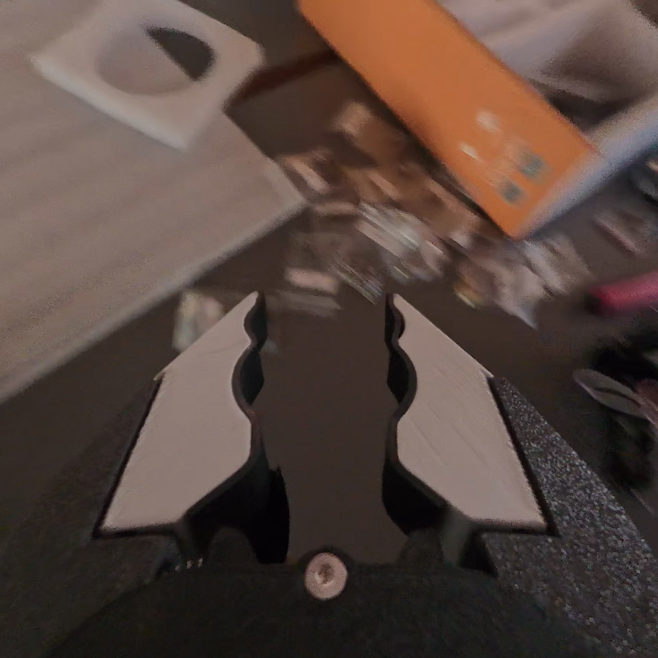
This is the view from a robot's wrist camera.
### Who is nearer to the camera, point 16,141 or point 59,522?
point 59,522

### Who is nearer to the camera, point 239,29 or point 95,407?
point 95,407

### Who is nearer to the camera, point 523,531 or point 576,70?
point 523,531

### Tell me the distance from the viewpoint to point 159,396. Give it in millimetres. Just the number.
87

